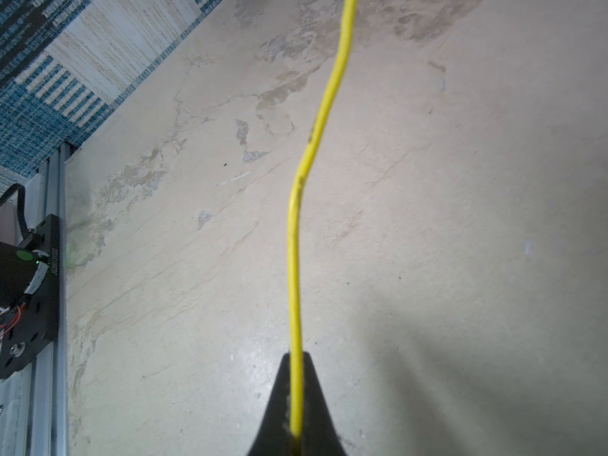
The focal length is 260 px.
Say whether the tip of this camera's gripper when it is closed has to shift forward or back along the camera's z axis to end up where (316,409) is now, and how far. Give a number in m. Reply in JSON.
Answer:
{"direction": "back", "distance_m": 0.027}

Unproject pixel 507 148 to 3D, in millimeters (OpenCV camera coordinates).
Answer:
(115, -43, 150)

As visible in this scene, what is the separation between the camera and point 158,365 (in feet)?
0.613

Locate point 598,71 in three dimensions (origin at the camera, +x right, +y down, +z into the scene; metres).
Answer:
(0.163, -0.082, 0.147)

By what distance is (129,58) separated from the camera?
47.8 cm

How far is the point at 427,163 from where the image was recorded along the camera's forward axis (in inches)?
6.51

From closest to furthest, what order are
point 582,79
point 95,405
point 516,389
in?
1. point 516,389
2. point 582,79
3. point 95,405

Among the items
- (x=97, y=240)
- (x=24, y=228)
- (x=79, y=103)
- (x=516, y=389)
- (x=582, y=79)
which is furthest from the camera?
(x=79, y=103)

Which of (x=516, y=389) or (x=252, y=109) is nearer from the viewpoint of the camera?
(x=516, y=389)

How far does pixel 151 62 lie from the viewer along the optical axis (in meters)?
0.500

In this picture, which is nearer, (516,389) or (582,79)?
(516,389)

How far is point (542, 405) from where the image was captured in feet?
0.345

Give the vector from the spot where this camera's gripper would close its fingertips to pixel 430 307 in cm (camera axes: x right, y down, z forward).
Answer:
(6.8, -1.1, 3.9)

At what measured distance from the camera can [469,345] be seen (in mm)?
121

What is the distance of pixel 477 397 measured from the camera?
113 millimetres

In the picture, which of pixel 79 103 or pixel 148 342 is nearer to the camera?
pixel 148 342

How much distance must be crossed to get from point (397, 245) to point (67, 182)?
0.512 m

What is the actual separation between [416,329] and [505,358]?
36 millimetres

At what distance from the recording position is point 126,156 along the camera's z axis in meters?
0.350

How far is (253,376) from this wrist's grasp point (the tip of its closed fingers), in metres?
0.075

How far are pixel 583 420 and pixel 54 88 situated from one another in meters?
0.718

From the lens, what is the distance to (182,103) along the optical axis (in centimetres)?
34.6

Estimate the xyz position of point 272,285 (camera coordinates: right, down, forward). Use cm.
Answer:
(-2.2, 3.7, 17.6)

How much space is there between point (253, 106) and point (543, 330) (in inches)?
10.86

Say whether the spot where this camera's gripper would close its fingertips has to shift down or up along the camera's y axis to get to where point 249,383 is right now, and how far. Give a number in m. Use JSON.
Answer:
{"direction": "down", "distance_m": 0.038}

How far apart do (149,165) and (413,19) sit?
316mm

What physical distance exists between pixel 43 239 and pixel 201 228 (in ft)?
0.923
